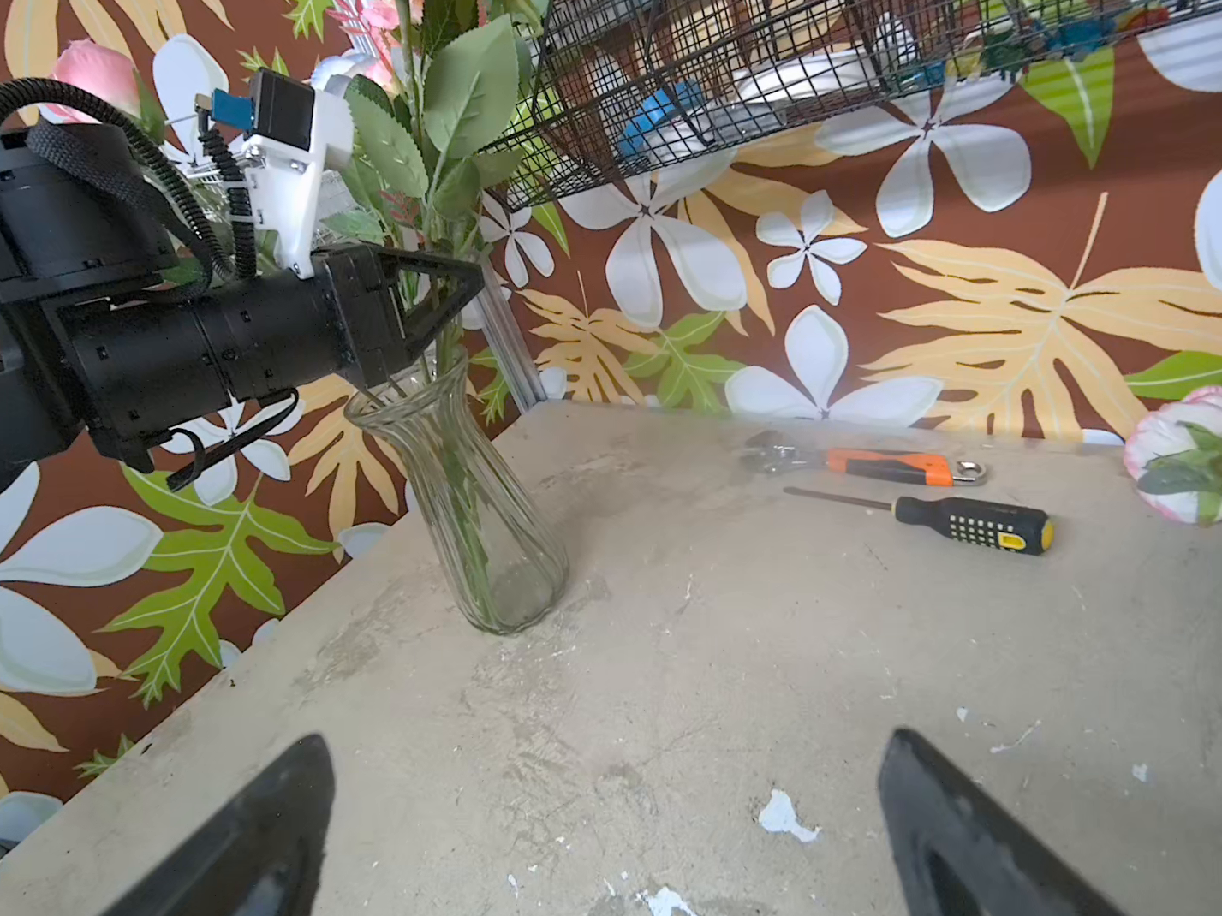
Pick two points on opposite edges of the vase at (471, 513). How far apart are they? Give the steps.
Physical span ≈ 20.7 cm
Opposite edges: (409, 393), (529, 625)
Span in pixels = √((529 - 409)² + (625 - 393)²) = 261 px
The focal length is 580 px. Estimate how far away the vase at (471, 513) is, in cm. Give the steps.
Depth = focal length · physical span / span in pixels = 580 · 20.7 / 261 = 46.0 cm
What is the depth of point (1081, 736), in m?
0.285
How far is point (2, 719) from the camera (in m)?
0.536
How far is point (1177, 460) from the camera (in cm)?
34.9
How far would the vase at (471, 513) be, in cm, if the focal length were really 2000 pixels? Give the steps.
Depth = focal length · physical span / span in pixels = 2000 · 20.7 / 261 = 158.6 cm
